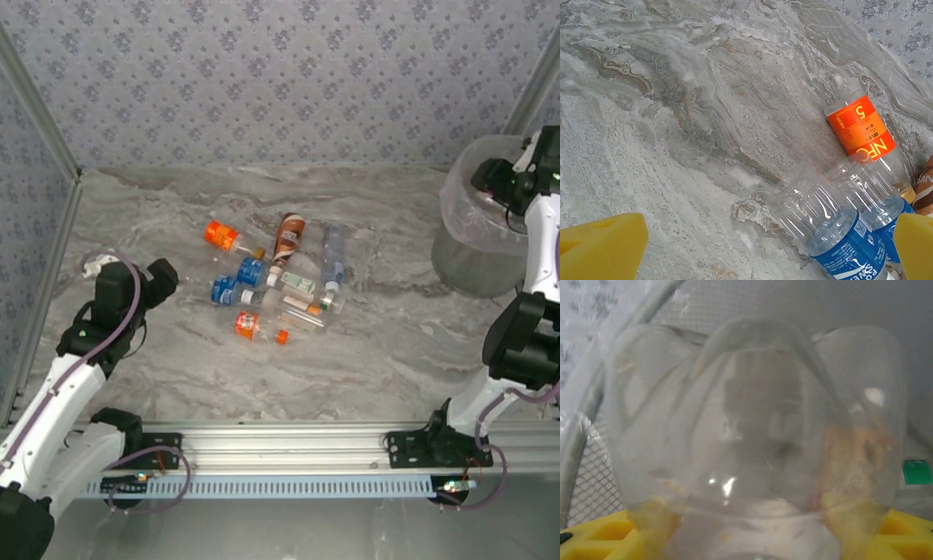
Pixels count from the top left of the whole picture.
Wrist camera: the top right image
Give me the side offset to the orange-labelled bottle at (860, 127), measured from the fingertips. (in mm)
Right by 111 millimeters
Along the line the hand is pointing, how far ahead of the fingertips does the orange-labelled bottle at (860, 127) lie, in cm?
21.1 centimeters
